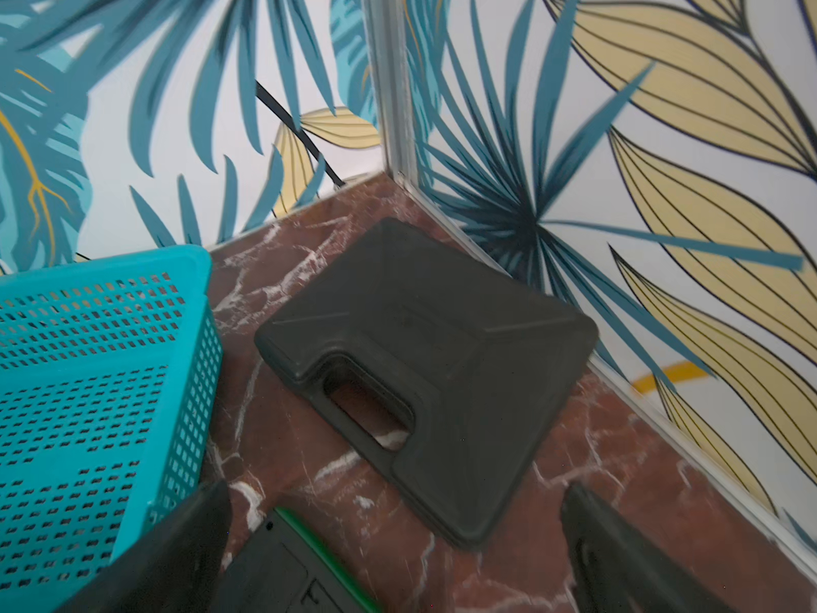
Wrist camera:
1. How far forward must the end effector still travel before its fingertips draw level with the teal basket near [63, 364]? (Unit: cm) Round it.
Roughly 24 cm
2. Which way must you shift to be aligned with the teal basket near [63, 364]: left or right?
Left
